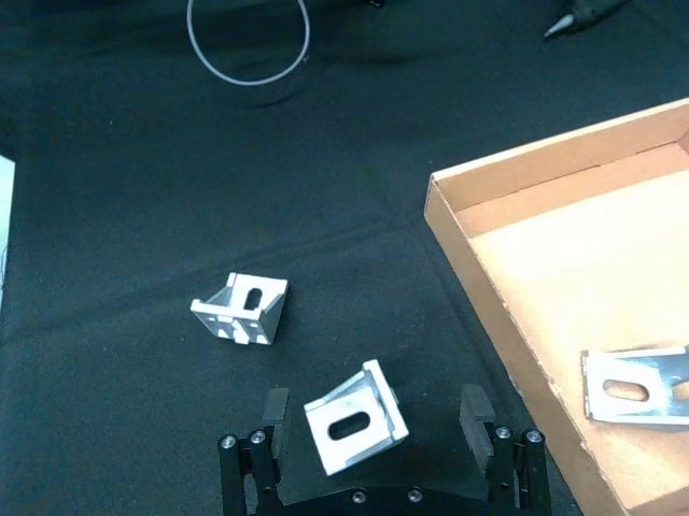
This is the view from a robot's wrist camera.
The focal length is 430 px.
- The shallow tan cardboard box located at (517,355) is how far from the camera? Round it. Write numbers in words.
- twenty-one centimetres
- Is the small silver slotted angle iron located at (355,432) set back farther from the camera than the surface at (296,290)?
- nope
- Which of the surface at (71,213) and the surface at (609,26) is at the greater distance from the camera?
- the surface at (609,26)
- Which one's further back, the surface at (525,241) or the surface at (596,415)?
- the surface at (525,241)
- Find out if the surface at (518,364) is farther than 30 centimetres from the camera
- nope
- I'd like the distance from the camera to the surface at (408,116). Round it. Write numbers in words.
- thirty-two centimetres
- what is distance between the small silver slotted angle iron located at (355,432) and the shallow tan cardboard box located at (517,355)
Round it. Write numbers in words.
- nine centimetres
